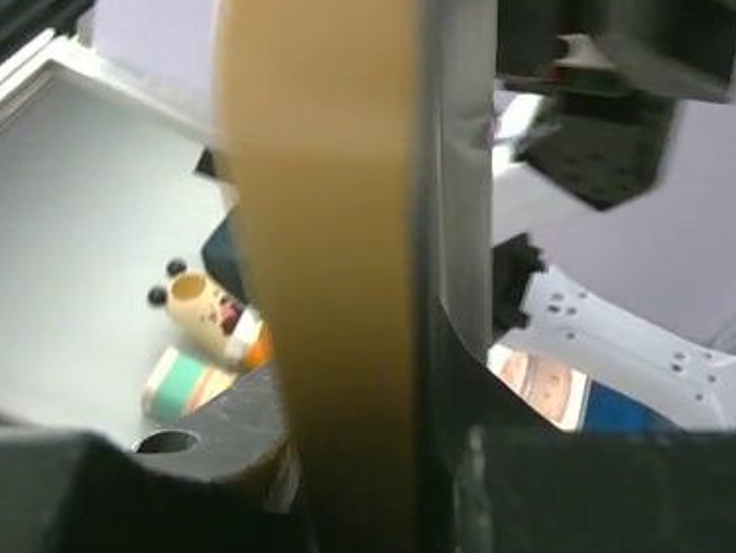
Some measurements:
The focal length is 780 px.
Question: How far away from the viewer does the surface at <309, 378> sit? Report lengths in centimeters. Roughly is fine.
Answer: 7 cm

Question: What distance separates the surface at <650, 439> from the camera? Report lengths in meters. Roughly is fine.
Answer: 0.03 m

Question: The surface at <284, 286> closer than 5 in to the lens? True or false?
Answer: true

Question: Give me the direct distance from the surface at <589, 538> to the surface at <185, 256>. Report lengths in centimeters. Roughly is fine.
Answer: 318 cm

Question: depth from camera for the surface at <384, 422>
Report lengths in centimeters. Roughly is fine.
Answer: 7 cm

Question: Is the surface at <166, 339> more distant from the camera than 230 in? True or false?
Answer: false

